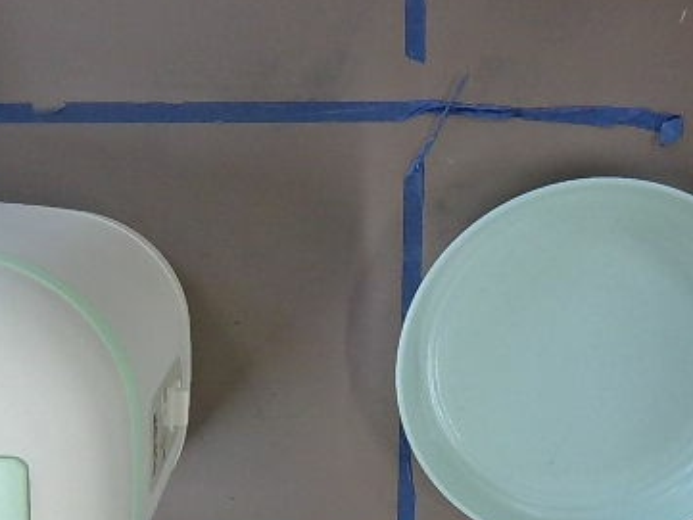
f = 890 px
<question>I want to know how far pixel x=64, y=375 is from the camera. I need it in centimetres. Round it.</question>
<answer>30 cm</answer>
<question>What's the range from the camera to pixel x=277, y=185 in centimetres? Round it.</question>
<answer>45 cm</answer>
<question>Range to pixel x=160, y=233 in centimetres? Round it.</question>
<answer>46 cm</answer>
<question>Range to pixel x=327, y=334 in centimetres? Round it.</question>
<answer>47 cm</answer>
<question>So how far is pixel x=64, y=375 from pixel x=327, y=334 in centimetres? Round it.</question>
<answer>19 cm</answer>
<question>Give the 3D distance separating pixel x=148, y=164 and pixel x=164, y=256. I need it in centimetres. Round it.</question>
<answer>5 cm</answer>
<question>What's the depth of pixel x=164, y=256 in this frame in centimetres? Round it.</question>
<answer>46 cm</answer>
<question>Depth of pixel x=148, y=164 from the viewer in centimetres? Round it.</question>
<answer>45 cm</answer>
